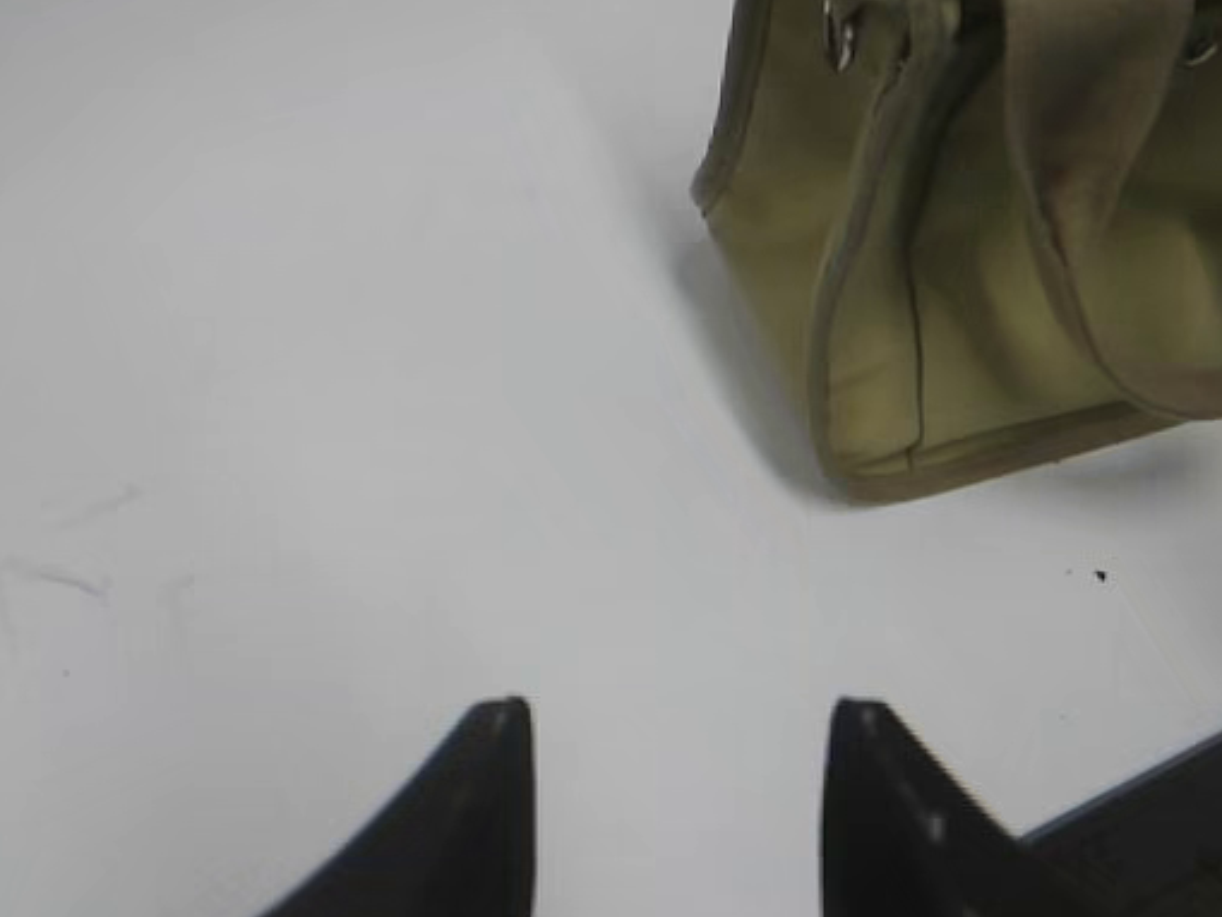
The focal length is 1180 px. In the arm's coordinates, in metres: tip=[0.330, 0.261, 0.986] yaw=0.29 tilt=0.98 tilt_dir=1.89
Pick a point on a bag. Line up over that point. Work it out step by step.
Bag: pixel (968, 248)
Going straight down, the gripper lands: below the picture
Offset right in the picture: about 0.085 m
Offset up in the picture: about 0.225 m
Picture right, in the arm's axes = (cos(yaw), sin(yaw)) = (cos(0.29), sin(0.29)) = (0.958, 0.286)
Picture up, in the arm's axes = (-sin(yaw), cos(yaw)) = (-0.286, 0.958)
Move = offset right * picture right + offset up * picture up = 0.085 * (0.958, 0.286) + 0.225 * (-0.286, 0.958) = (0.017, 0.240) m
New position = tip + move = (0.330, 0.261) + (0.017, 0.240) = (0.347, 0.501) m
Distance to move = sqrt(0.017^2 + 0.240^2) = 0.241 m
Already lined up (within 0.02 m)? 0.241 >= 0.02, so no
